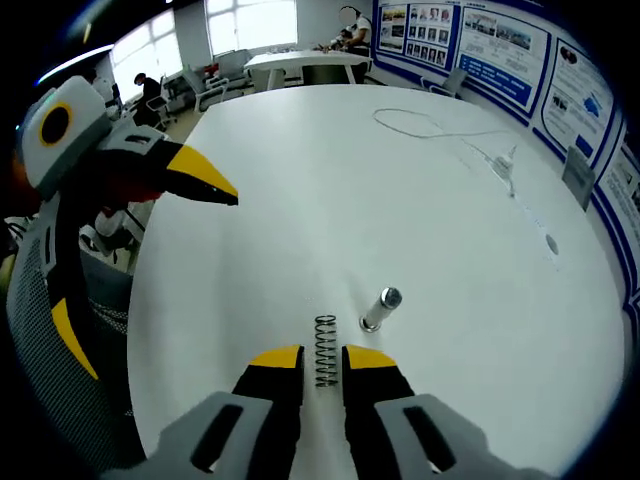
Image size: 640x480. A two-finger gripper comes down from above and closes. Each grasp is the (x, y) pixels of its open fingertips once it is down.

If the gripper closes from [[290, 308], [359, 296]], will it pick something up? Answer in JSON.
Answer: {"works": false, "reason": "finger_hits_object"}

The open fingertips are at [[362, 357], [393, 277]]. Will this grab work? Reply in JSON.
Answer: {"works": true}

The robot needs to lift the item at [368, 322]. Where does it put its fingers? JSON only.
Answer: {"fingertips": [[344, 323], [407, 304]]}

